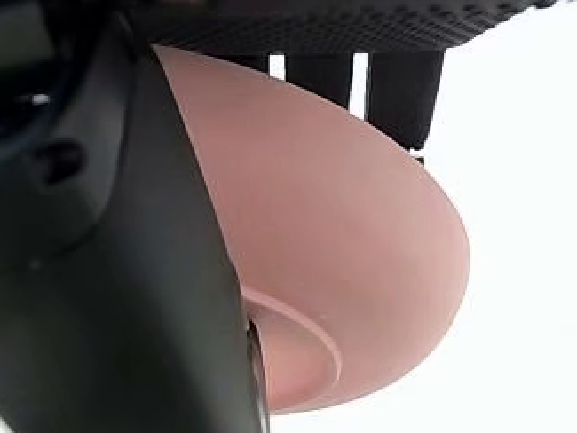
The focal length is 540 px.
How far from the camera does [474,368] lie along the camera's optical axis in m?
0.403

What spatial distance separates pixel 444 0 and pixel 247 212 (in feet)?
0.146

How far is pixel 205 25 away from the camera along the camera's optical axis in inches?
2.70

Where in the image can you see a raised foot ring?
(304, 355)

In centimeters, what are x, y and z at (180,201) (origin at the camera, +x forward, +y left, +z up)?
(6.0, 1.2, 0.2)

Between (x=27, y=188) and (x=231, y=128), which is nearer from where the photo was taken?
(x=27, y=188)

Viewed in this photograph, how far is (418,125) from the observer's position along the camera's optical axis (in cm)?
12.6

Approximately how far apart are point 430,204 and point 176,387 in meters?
0.060

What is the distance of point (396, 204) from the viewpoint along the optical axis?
9.8 cm

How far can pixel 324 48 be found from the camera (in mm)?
83

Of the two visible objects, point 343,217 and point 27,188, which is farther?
point 343,217

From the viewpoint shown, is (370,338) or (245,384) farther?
(370,338)

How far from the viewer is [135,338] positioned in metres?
0.058

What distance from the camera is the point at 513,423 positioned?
1.259 ft

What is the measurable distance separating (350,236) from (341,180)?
1.0cm

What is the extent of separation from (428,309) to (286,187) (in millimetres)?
40

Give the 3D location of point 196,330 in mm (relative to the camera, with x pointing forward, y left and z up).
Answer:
(63, 11, -13)

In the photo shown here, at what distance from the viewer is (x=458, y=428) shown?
15.48 inches
